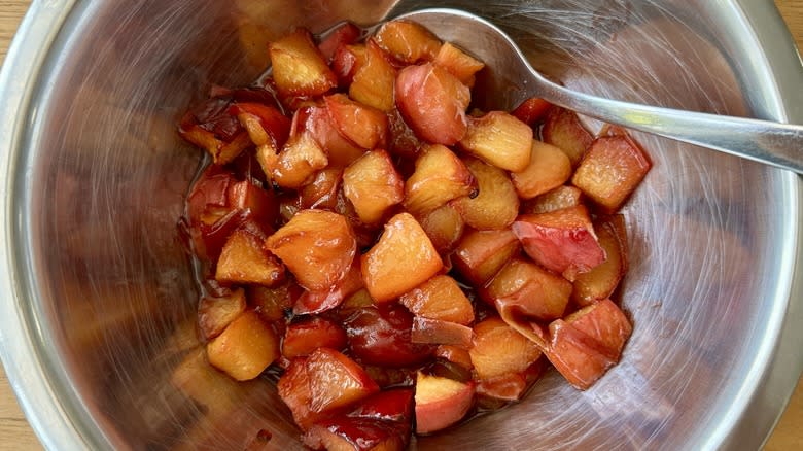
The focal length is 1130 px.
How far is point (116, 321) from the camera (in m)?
0.33
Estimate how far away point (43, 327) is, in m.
0.30
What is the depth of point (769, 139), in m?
0.29
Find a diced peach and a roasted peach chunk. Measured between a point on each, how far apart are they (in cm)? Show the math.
Diced peach: pixel (385, 337), depth ≈ 34.7 cm
Roasted peach chunk: pixel (560, 240), depth ≈ 34.0 cm
Gap across the image ≈ 6.1 cm
Depth gap = 34.7 − 34.0 = 0.7 cm
Straight-line distance = √(gap across the image² + depth gap²) = √(6.1² + 0.7²) = 6.1 cm
